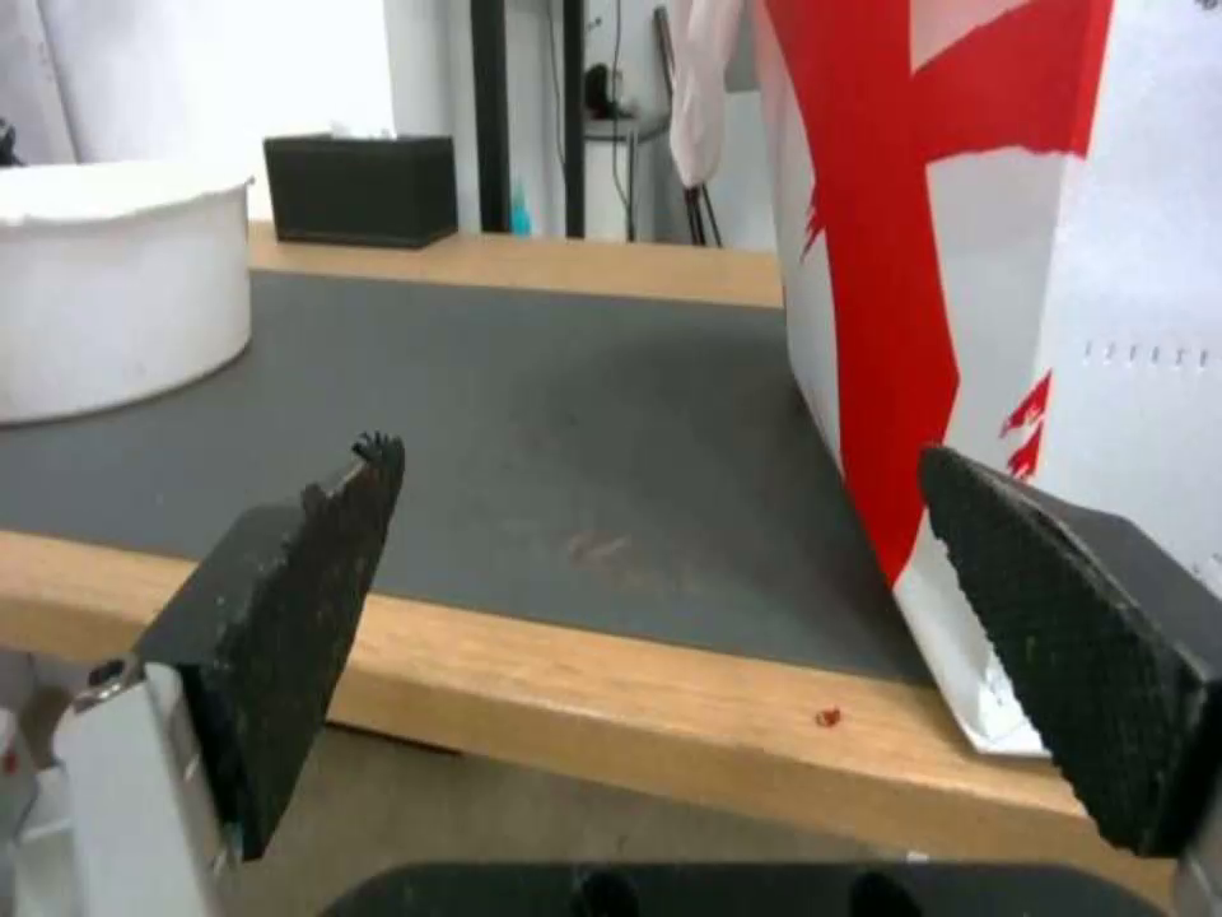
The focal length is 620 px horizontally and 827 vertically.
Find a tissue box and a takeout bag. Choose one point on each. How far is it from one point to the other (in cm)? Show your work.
Tissue box: pixel (341, 189), depth ~ 76.2 cm
Takeout bag: pixel (999, 167), depth ~ 17.0 cm
Offset in the image plane ~ 47.9 cm
Depth offset = 76.2 - 17.0 = 59.2 cm
Straight-line distance = sqrt(offset in the image plane**2 + depth offset**2) = sqrt(47.9**2 + 59.2**2) = 76.2 cm
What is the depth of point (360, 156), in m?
0.746
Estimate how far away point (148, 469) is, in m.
0.334
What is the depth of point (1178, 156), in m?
0.157
